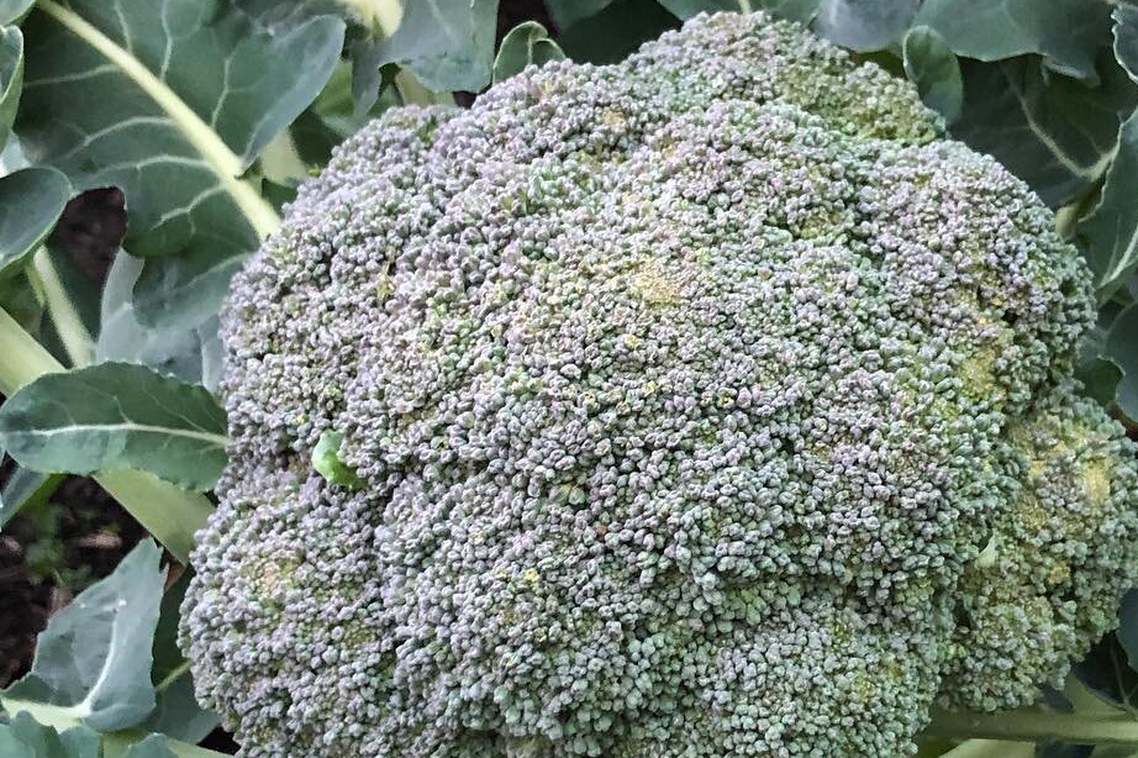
### How far back from the lens is the spot at x=979, y=311?
1. 42.3 centimeters
2. 230.7 centimeters
3. 131.0 centimeters
4. 74.4 centimeters
1. 42.3 centimeters

### Give me the depth of the broccoli floret.
1. 40.3 centimeters
2. 27.0 centimeters
3. 18.2 centimeters
1. 40.3 centimeters

### What is the depth value of the large green leaf at pixel x=164, y=96?
1. 32.1 centimeters
2. 46.7 centimeters
3. 22.1 centimeters
4. 67.8 centimeters
2. 46.7 centimeters

### Please estimate how far the large green leaf at pixel x=164, y=96 lies from the broccoli floret at pixel x=654, y=472.
1. 25.1 centimeters
2. 13.8 centimeters
2. 13.8 centimeters

### Can you estimate how far the spot at x=979, y=311 is from the spot at x=357, y=279?
1. 11.1 centimeters
2. 46.7 centimeters
3. 5.4 centimeters
4. 22.8 centimeters
1. 11.1 centimeters

### How far back from the lens is the spot at x=357, y=279?
1. 8.7 centimeters
2. 14.8 centimeters
3. 42.7 centimeters
4. 25.1 centimeters
3. 42.7 centimeters

